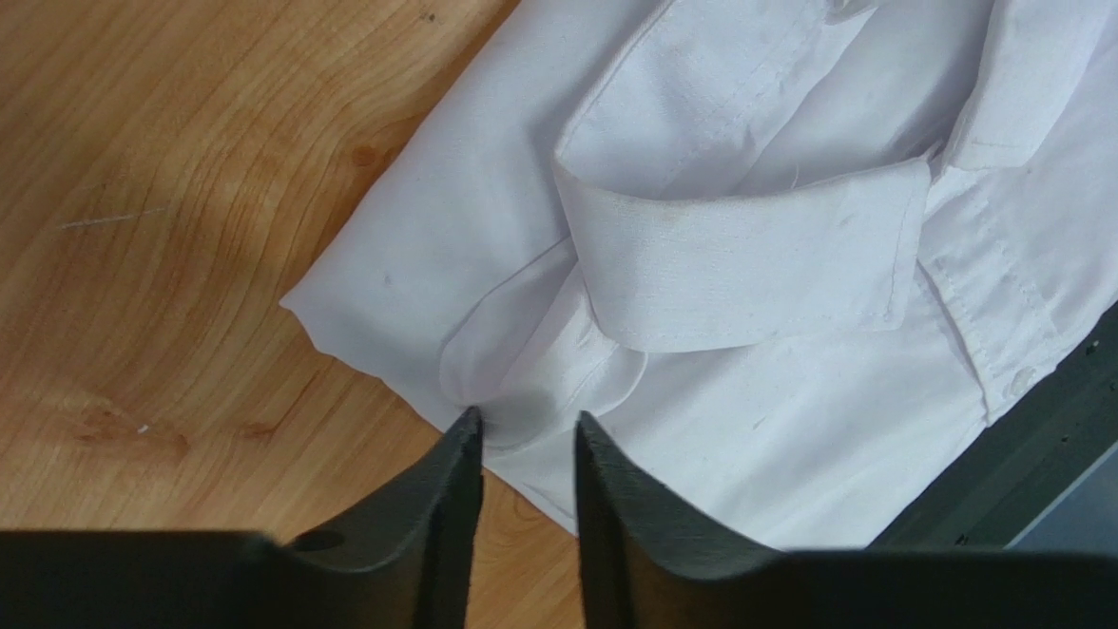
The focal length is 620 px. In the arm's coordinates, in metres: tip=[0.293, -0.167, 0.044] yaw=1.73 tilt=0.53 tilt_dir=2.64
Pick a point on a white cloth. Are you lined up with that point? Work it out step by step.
White cloth: pixel (739, 224)
Where the gripper would land: (519, 414)
Gap right in the image ≈ 0.053 m
Gap up in the image ≈ 0.044 m
Image right, in the arm's axes = (cos(yaw), sin(yaw)) = (cos(1.73), sin(1.73)) = (-0.159, 0.987)
Image up, in the arm's axes = (-sin(yaw), cos(yaw)) = (-0.987, -0.159)
Move = gap right * image right + gap up * image up = 0.053 * (-0.159, 0.987) + 0.044 * (-0.987, -0.159) = (-0.052, 0.045) m
Target = tip + move = (0.293, -0.167) + (-0.052, 0.045) = (0.241, -0.122) m
Distance to move = sqrt((-0.052)^2 + 0.045^2) = 0.069 m
Lined up (within 0.02 m)? 0.069 >= 0.02, so no
